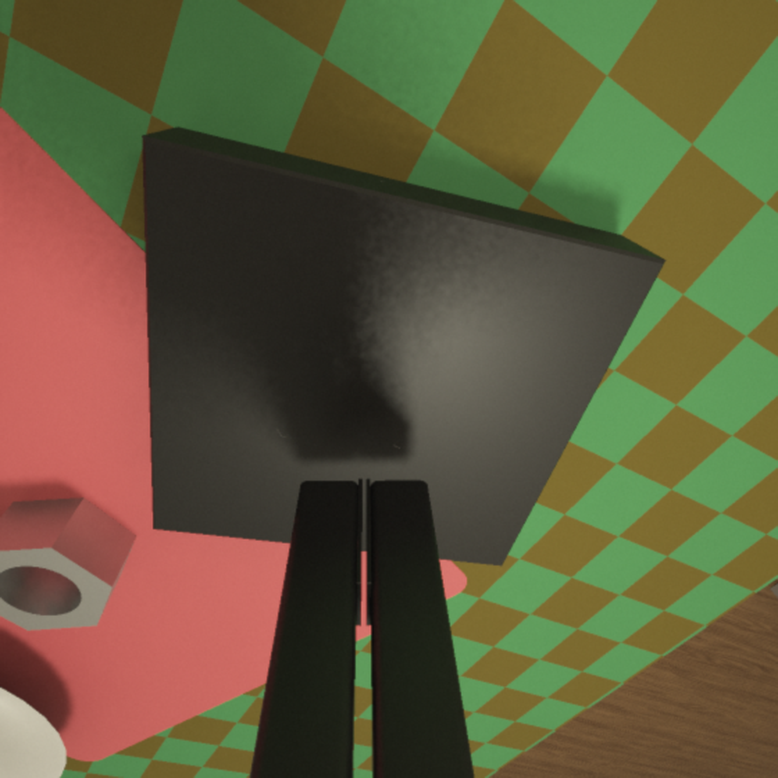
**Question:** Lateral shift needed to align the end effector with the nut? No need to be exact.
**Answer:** Maybe 9 cm to the left.

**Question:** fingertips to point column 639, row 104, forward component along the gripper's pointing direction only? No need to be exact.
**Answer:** Roughly 4 cm ahead of the tips.

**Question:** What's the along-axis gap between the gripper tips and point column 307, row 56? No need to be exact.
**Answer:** Close to 3 cm.

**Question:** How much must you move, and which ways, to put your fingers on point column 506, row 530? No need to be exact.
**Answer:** It needs 4 cm to the right, 3 cm down and 2 cm forward.

